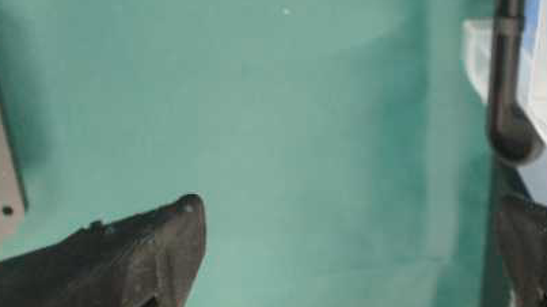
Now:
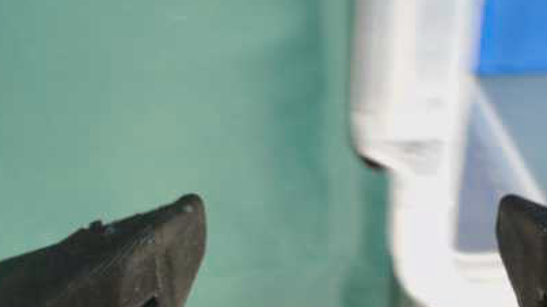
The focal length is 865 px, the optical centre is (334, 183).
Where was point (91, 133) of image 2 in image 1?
[193, 132]
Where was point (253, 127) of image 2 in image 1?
[355, 125]
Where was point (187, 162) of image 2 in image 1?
[288, 161]
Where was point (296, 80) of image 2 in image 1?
[401, 78]
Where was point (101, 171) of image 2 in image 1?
[200, 171]
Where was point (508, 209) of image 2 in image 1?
on the gripper
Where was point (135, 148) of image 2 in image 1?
[235, 148]
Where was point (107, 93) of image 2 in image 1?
[212, 91]
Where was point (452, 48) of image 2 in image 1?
out of view
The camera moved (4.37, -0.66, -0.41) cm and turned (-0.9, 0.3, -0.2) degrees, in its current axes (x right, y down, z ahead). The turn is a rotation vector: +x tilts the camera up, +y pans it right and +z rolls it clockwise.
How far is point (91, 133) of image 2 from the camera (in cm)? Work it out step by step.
Same point in image 1: (193, 132)
Lens distortion: small
With the camera's turn undone = (193, 132) rotated by (0.9, -0.3, 0.2) degrees = (188, 118)
Shift in x = 188 - 91 = 97 px
Pixels from centre = 188 - 334 = -146 px
Depth = (focal length * move right - pixels from centre * move ahead) / shift = (865 * 4.37 - (-146) * (-0.41)) / 97 = (3780.05 - 59.86) / 97 = 3720.19 / 97 = 38.4 cm
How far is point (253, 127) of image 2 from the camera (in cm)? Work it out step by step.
Same point in image 1: (355, 125)
Lens distortion: small
With the camera's turn undone = (355, 125) rotated by (0.9, -0.3, 0.2) degrees = (351, 111)
Shift in x = 351 - 253 = 98 px
Pixels from centre = 351 - 334 = 17 px
Depth = (focal length * move right - pixels from centre * move ahead) / shift = (865 * 4.37 - 17 * (-0.41)) / 98 = (3780.05 - (-6.97)) / 98 = 3787.02 / 98 = 38.6 cm
